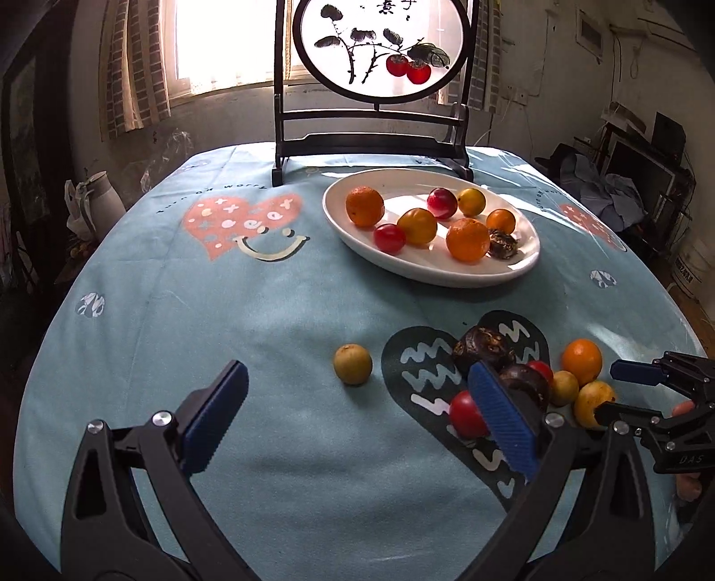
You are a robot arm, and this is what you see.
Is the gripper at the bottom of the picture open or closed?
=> Open
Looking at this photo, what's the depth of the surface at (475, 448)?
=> The surface at (475, 448) has a depth from the camera of 13.9 cm.
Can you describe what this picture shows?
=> A robot gripper reaches over a table with a blue cloth, where various fruits lie on the cloth and on a dish, with a decorative screen behind them.
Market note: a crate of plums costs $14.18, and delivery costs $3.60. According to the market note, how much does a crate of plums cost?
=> A crate of plums costs $14.18.
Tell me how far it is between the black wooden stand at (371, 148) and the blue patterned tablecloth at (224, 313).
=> In the real scene, the black wooden stand at (371, 148) and the blue patterned tablecloth at (224, 313) are separated by 40.0 cm, point to point.
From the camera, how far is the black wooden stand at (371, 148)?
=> The z-distance from the camera to the black wooden stand at (371, 148) is 46.3 cm.
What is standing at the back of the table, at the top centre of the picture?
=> A round painted screen on a dark stand
